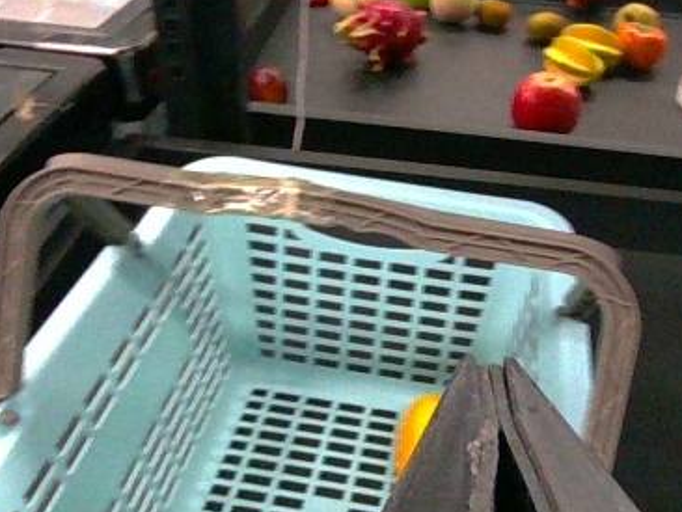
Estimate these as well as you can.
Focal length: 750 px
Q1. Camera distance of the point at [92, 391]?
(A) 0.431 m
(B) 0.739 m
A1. (A) 0.431 m

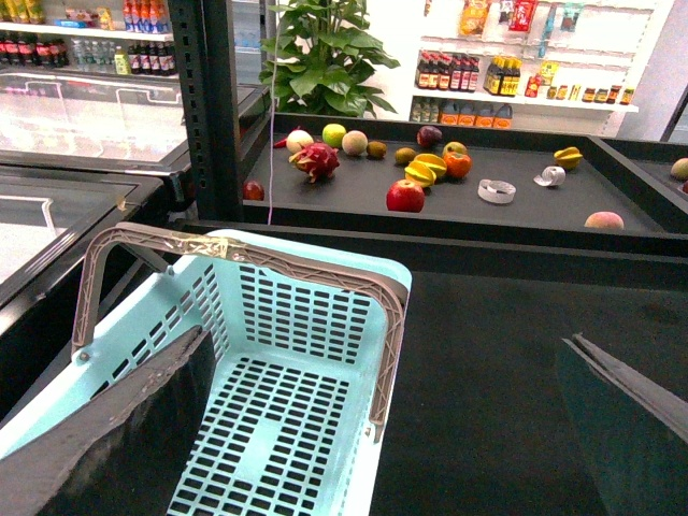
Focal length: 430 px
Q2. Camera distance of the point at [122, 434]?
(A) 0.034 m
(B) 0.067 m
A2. (B) 0.067 m

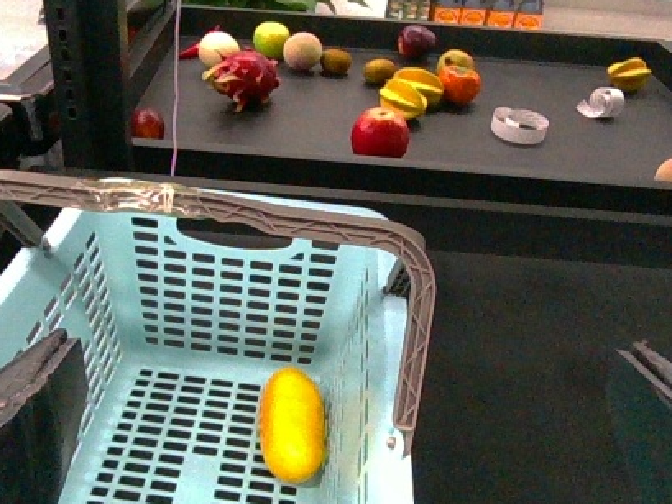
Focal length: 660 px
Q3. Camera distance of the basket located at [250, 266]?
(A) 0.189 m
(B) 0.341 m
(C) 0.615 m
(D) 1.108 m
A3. (C) 0.615 m

